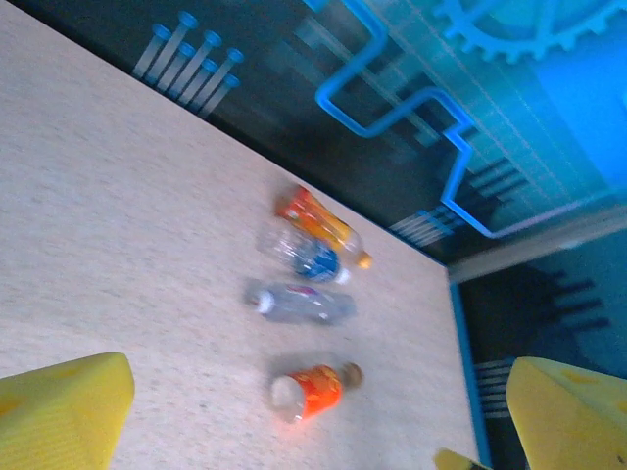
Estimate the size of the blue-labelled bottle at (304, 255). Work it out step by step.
Actual span ≈ 16.4 cm
Endpoints: (263, 232), (348, 279)
Span in pixels = sqrt((348 - 263)^2 + (279 - 232)^2) = 97 px
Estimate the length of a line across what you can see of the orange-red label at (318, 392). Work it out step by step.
Actual span ≈ 5.2 cm
Endpoints: (311, 369), (324, 409)
Span in pixels = sqrt((324 - 311)^2 + (409 - 369)^2) = 42 px
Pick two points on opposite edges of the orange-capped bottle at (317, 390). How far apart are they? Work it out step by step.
Actual span ≈ 5.5 cm
Endpoints: (311, 368), (323, 410)
Span in pixels = sqrt((323 - 311)^2 + (410 - 368)^2) = 44 px
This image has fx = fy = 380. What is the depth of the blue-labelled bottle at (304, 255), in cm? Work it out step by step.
Distance from the camera = focal length * actual span / span in pixels = 380 * 16.4 / 97 = 64.2 cm
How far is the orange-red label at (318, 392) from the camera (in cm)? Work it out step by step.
Distance from the camera = focal length * actual span / span in pixels = 380 * 5.2 / 42 = 47.0 cm
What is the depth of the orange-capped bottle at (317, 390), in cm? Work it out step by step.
Distance from the camera = focal length * actual span / span in pixels = 380 * 5.5 / 44 = 47.5 cm
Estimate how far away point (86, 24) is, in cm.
50.5
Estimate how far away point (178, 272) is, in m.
0.487
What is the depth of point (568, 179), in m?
0.749
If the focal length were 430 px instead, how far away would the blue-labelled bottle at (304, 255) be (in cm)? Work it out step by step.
Distance from the camera = focal length * actual span / span in pixels = 430 * 16.4 / 97 = 72.7 cm
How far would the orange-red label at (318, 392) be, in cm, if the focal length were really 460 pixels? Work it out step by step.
Distance from the camera = focal length * actual span / span in pixels = 460 * 5.2 / 42 = 57.0 cm
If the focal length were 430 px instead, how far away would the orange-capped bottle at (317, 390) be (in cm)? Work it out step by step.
Distance from the camera = focal length * actual span / span in pixels = 430 * 5.5 / 44 = 53.8 cm
